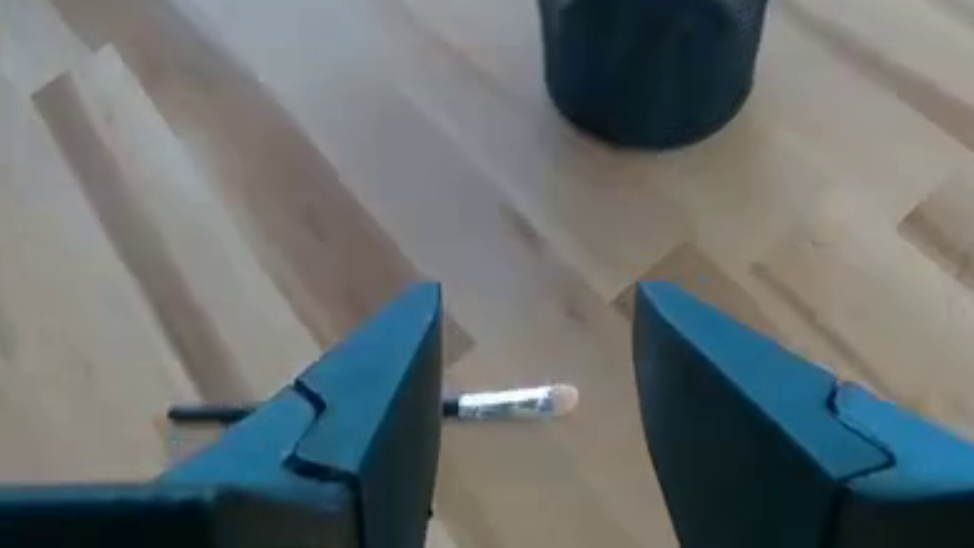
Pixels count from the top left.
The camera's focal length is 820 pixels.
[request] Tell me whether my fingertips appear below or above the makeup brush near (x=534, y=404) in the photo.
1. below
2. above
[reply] 2. above
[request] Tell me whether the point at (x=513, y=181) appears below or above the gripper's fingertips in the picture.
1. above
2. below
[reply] 1. above
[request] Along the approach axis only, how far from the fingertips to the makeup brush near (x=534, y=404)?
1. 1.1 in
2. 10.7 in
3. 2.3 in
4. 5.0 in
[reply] 4. 5.0 in
